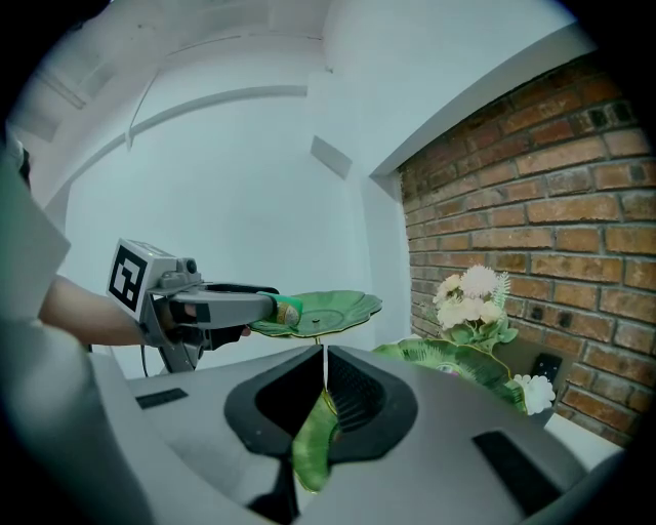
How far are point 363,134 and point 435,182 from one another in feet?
1.22

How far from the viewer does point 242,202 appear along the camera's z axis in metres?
0.64

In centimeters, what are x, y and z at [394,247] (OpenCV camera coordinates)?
(29.0, -9.7, 65.7)

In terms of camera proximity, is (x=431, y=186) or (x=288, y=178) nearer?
(x=431, y=186)

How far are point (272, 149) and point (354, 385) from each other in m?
0.93

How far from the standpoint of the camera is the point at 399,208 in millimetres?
650

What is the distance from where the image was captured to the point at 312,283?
71.4cm

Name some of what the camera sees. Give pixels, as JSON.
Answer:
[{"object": "tall green leaf-shaped dish", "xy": [328, 307]}]

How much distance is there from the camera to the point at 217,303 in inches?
4.97

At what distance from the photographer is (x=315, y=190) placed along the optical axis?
698mm

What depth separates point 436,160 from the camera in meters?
0.42

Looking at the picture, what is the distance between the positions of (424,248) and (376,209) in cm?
25.9

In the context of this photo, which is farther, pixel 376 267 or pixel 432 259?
pixel 376 267

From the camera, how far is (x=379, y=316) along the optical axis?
26.42 inches

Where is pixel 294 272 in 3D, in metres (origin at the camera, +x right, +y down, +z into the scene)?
(-0.154, 0.013, 0.697)

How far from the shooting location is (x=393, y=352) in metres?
0.21

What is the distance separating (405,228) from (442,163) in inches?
12.28

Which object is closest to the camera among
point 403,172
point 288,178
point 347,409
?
point 347,409
